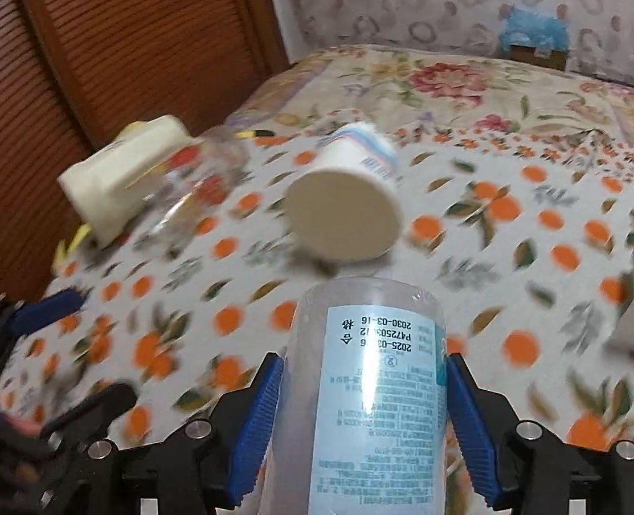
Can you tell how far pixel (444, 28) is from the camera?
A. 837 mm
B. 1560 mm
B
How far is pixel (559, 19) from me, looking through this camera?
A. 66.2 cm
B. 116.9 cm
B
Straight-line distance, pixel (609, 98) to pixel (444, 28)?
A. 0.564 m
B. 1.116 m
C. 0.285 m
B
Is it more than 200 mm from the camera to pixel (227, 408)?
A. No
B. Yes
A
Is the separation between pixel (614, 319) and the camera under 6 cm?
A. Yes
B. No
B
